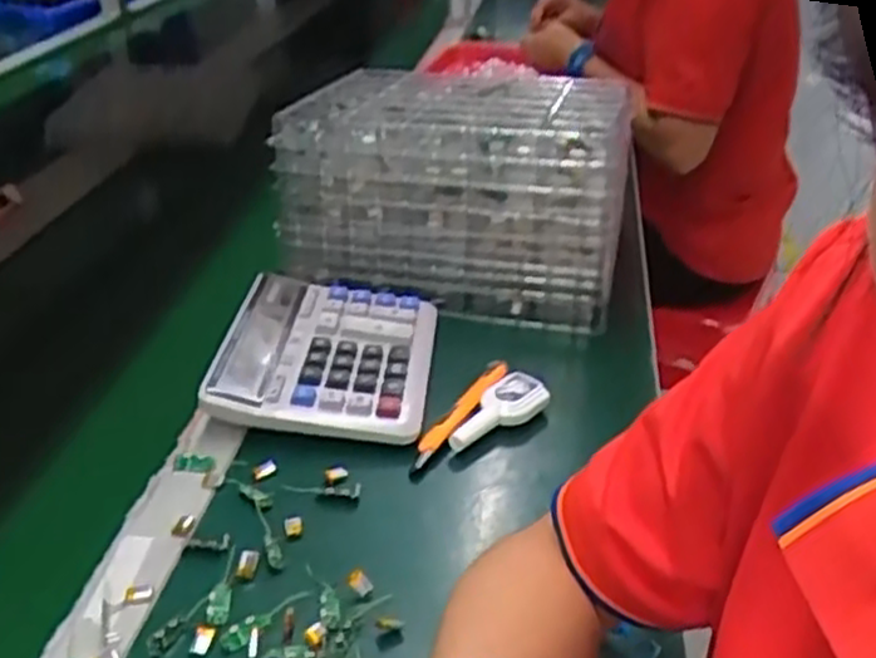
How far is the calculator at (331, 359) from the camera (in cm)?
71.4
